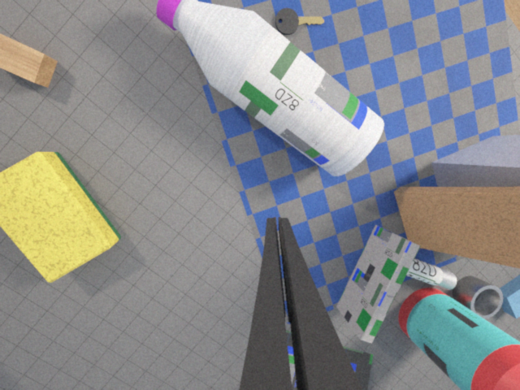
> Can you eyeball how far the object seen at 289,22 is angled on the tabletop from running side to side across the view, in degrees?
Roughly 13 deg.
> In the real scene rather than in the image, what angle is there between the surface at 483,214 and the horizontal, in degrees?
Roughly 70 deg.
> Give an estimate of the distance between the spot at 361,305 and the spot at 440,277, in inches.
Roughly 4.1 inches.
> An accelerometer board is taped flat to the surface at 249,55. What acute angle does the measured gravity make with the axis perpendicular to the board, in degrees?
Roughly 9 deg.
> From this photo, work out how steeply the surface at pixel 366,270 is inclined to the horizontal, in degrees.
Roughly 90 deg.
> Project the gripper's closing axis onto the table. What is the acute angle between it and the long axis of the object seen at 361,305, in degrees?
Roughly 66 deg.
